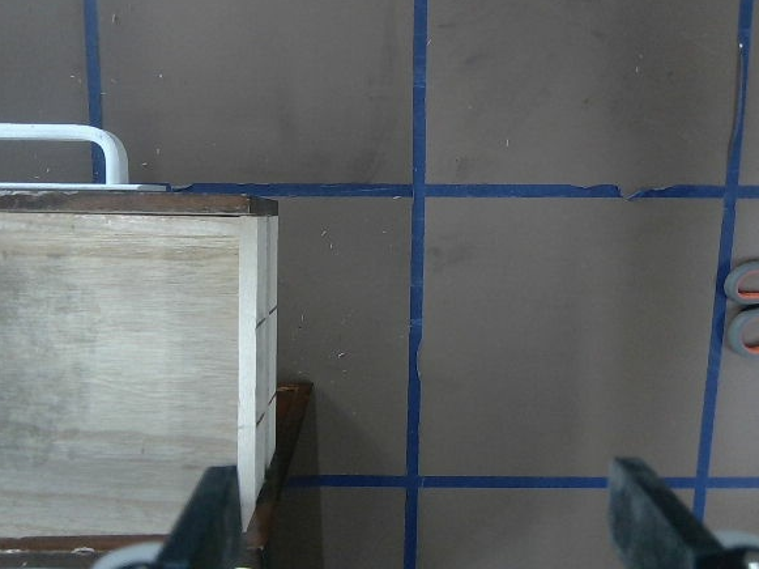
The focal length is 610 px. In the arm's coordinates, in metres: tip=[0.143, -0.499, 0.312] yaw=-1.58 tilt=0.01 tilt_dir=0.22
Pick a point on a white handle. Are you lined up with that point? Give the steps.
White handle: pixel (109, 143)
Where the gripper would land: (395, 293)
Offset right in the picture ≈ -0.148 m
Offset up in the picture ≈ 0.107 m
Picture right, in the arm's axes = (cos(yaw), sin(yaw)) = (cos(-1.58), sin(-1.58)) = (-0.009, -1.000)
Picture up, in the arm's axes = (-sin(yaw), cos(yaw)) = (1.000, -0.009)
Move = offset right × picture right + offset up × picture up = -0.148 × (-0.009, -1.000) + 0.107 × (1.000, -0.009) = (0.108, 0.147) m
New position = tip + move = (0.143, -0.499) + (0.108, 0.147) = (0.251, -0.352) m
Length of the move = √(0.108² + 0.147²) = 0.182 m
Lined up (within 0.02 m)? 0.182 ≥ 0.02, so no
